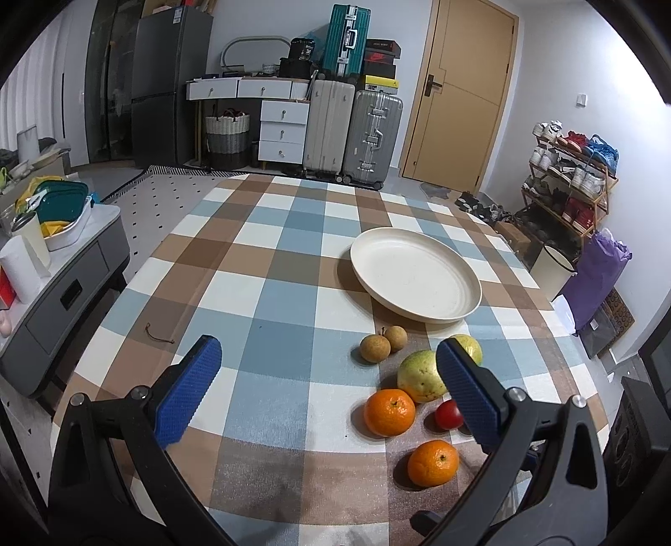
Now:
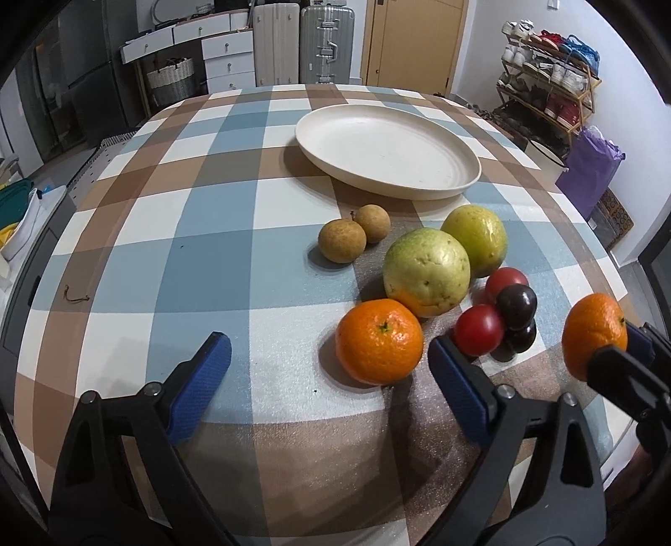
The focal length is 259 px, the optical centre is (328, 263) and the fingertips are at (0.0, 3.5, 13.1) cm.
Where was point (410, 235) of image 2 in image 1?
[418, 354]
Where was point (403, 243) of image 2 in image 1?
[413, 359]
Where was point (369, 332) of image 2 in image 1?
[386, 406]
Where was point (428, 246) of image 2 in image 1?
[427, 363]
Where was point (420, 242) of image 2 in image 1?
[423, 360]
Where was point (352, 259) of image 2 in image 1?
[379, 361]
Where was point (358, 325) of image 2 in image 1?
[380, 401]
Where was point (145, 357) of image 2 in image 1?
[229, 399]
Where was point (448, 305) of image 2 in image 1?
[433, 397]
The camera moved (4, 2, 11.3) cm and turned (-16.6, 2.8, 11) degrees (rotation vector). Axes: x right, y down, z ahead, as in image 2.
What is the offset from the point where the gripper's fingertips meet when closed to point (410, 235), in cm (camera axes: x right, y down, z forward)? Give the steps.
Match in image 1: (418, 354)
Lens distortion: too large to triangulate
Depth ≈ 16.0 cm
Right of the camera ≈ 5.3 cm
Down from the camera ≈ -1.8 cm
Offset = (right, down, depth) − fingertips = (5.3, -1.8, 16.0) − (0.0, 3.5, 13.1) = (5.3, -5.3, 2.9) cm
If I closed now, would that point be between the fingertips? no
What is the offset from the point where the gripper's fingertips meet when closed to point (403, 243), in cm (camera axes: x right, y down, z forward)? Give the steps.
Match in image 1: (413, 359)
Lens distortion: too large to triangulate
Depth ≈ 15.8 cm
Right of the camera = (x − centre x) × depth ÷ focal length = (403 − 328) × 15.8 ÷ 259 = 4.6 cm
Down from the camera = (y − centre y) × depth ÷ focal length = (243 − 263) × 15.8 ÷ 259 = -1.2 cm
Offset = (right, down, depth) − fingertips = (4.6, -1.2, 15.8) − (0.0, 3.5, 13.1) = (4.6, -4.7, 2.7) cm
If I closed now, would that point be between the fingertips? no
